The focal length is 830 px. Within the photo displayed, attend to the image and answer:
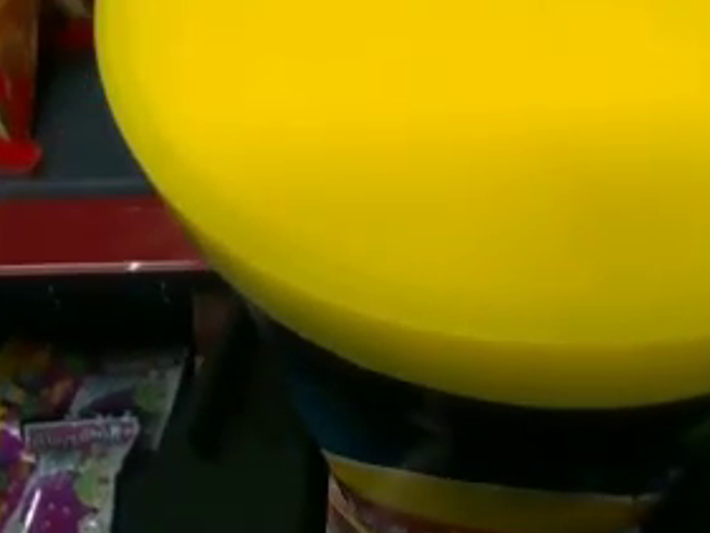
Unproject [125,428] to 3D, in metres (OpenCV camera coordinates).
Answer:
(-0.215, 0.153, 0.791)

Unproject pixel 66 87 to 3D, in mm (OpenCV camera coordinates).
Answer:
(-183, -114, 531)

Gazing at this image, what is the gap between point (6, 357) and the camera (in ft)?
2.940

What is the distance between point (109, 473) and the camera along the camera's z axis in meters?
0.759

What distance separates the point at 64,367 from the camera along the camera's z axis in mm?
885

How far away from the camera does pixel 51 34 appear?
57.2 centimetres

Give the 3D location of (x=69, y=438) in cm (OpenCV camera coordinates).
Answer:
(-26.6, 16.2, 78.9)

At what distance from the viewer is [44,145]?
0.479 metres

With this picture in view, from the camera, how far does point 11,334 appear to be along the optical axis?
93.0cm

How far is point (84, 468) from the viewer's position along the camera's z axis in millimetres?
762

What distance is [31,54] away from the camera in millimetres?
500

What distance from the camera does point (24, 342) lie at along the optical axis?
916 mm
